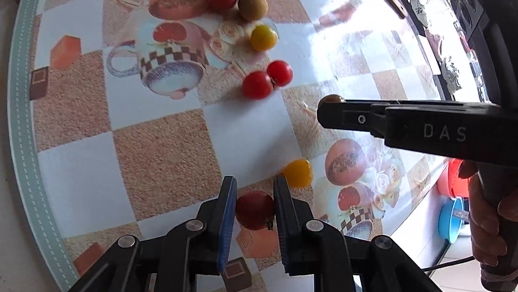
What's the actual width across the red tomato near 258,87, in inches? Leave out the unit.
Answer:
0.8
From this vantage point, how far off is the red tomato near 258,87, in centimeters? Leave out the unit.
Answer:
15.6
